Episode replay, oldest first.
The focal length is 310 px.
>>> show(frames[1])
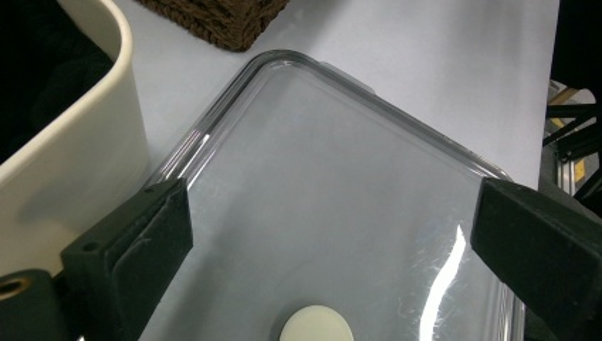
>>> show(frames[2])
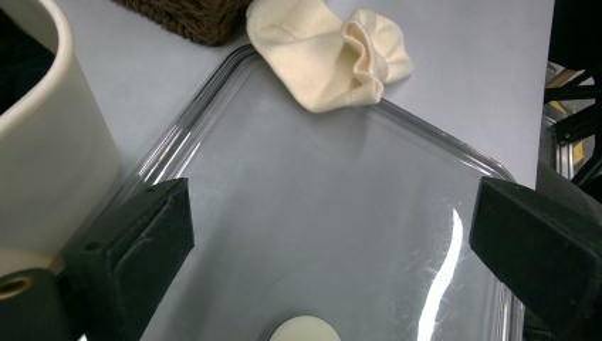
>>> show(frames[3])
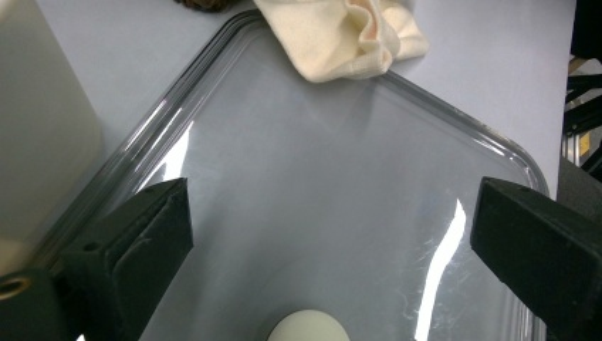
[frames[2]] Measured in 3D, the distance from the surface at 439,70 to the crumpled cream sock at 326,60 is 9.9 centimetres.
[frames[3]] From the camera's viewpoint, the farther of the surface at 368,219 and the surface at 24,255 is the surface at 368,219.
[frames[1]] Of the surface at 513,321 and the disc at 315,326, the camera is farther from the surface at 513,321.
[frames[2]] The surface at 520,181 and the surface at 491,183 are 16.6 centimetres apart.
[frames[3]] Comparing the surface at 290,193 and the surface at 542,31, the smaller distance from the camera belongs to the surface at 290,193.
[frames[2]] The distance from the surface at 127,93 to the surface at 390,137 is 14.9 centimetres.
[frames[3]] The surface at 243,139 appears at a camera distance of 14.2 centimetres.
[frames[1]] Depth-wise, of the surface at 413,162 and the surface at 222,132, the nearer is the surface at 222,132.
